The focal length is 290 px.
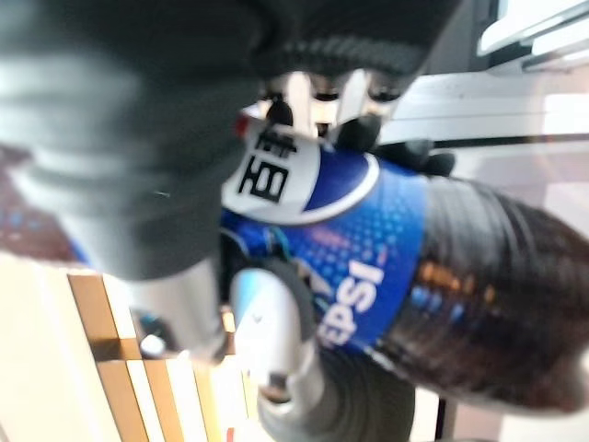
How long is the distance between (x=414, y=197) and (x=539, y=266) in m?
0.044

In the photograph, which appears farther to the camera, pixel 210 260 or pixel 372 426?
pixel 372 426

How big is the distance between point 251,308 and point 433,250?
60mm

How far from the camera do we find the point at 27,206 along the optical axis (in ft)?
0.277

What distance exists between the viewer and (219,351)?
0.097 meters

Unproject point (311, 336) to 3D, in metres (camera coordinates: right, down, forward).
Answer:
(0.008, 0.028, 0.080)

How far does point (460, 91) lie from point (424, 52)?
0.306m

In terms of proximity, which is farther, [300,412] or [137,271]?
[300,412]

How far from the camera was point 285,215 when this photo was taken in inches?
3.60

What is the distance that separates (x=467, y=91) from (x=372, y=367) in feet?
1.026

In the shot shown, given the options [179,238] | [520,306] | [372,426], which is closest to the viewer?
[179,238]

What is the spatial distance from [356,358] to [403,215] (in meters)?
0.073

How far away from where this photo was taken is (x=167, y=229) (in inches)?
2.35

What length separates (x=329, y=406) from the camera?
11.4 cm

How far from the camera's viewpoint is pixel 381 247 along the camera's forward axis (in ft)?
0.296

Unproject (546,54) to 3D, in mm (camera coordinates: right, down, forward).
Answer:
(245, -166, 265)

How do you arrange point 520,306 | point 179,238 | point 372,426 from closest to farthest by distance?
point 179,238, point 520,306, point 372,426

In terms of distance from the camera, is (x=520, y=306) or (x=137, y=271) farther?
(x=520, y=306)

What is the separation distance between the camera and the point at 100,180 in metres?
0.049

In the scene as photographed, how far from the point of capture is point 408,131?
31.7cm

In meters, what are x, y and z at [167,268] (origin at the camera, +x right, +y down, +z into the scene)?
(-0.025, 0.007, 0.065)

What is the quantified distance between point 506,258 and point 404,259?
0.107 ft

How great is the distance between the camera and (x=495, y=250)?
0.304 feet
